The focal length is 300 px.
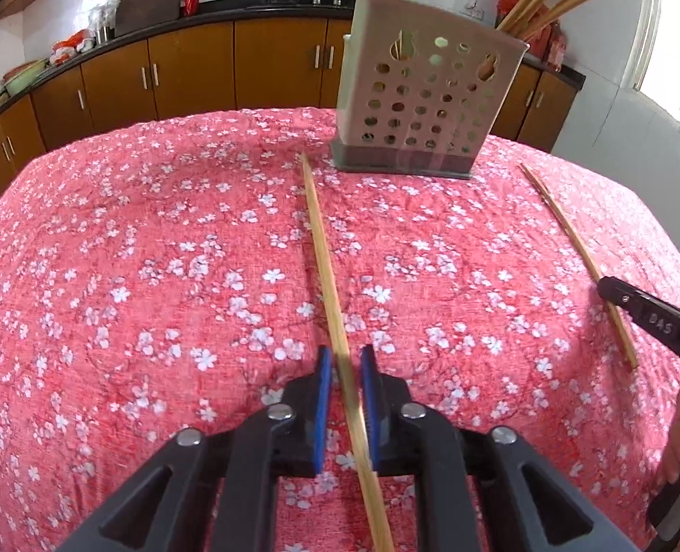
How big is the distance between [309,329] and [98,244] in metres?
0.165

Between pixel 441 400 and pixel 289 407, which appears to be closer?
pixel 289 407

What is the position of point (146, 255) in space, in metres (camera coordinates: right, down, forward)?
(-0.121, -0.014, 0.158)

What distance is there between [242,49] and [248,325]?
4.249 ft

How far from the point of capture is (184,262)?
0.158 metres

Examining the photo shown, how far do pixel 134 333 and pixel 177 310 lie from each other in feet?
0.091

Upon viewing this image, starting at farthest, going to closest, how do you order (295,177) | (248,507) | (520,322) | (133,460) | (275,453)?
(295,177) > (520,322) > (133,460) > (275,453) > (248,507)

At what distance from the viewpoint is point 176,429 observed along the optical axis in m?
0.101

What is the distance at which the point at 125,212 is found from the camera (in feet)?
0.591

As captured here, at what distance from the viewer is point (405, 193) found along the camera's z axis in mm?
223

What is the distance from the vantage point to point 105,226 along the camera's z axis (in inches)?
6.69

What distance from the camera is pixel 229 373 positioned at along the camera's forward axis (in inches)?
4.80

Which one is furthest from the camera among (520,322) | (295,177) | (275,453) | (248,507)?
(295,177)

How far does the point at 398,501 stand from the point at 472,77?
265 mm

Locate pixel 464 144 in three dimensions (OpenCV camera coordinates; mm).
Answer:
(107, -115, 224)

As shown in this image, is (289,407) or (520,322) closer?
(289,407)

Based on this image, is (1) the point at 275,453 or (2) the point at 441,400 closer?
(1) the point at 275,453

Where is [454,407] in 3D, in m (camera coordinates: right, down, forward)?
(0.054, 0.061, 0.122)

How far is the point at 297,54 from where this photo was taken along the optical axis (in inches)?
39.00

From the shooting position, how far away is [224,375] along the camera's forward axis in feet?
0.397

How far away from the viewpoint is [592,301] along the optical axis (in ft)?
0.576

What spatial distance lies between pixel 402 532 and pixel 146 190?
0.908ft

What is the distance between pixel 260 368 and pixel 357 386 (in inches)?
1.73
